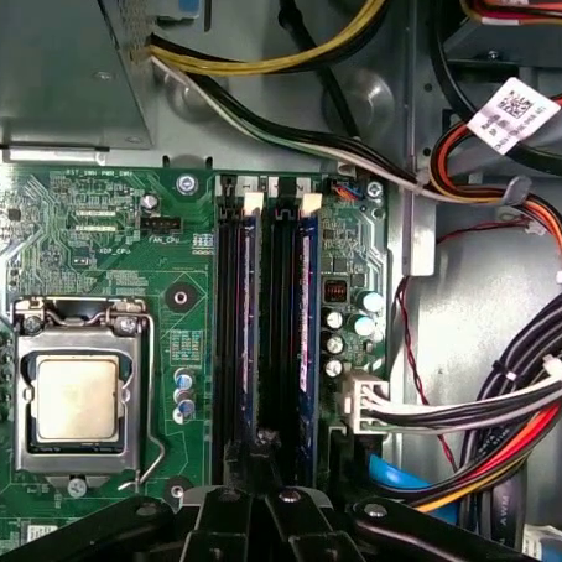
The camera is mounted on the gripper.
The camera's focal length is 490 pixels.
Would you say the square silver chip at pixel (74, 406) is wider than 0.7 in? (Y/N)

Y

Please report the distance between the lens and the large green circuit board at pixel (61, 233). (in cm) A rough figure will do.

19 cm

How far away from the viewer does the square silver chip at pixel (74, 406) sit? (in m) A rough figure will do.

0.18 m

